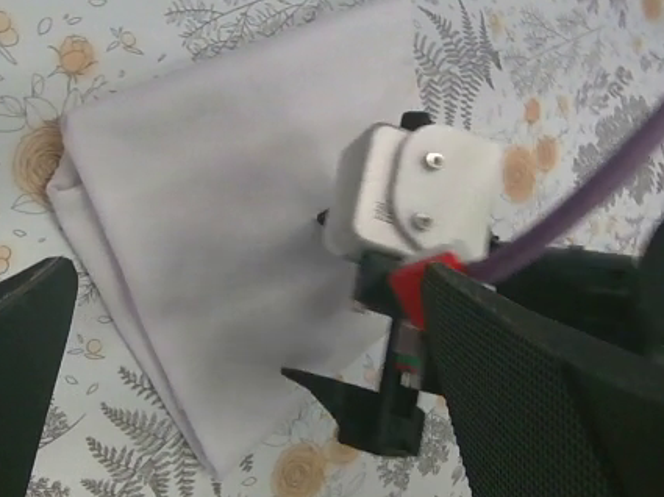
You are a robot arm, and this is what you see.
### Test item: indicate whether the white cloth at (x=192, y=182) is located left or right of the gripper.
left

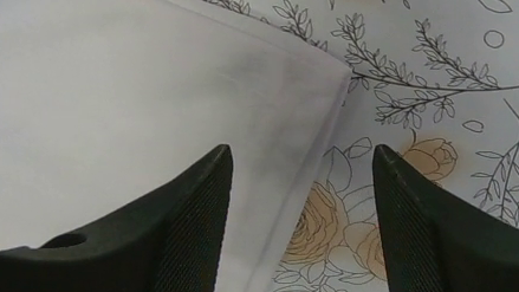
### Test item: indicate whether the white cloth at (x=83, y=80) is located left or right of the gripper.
left

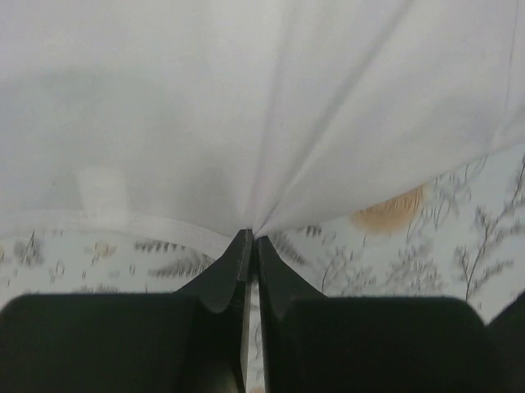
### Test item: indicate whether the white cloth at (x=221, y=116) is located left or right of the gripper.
left

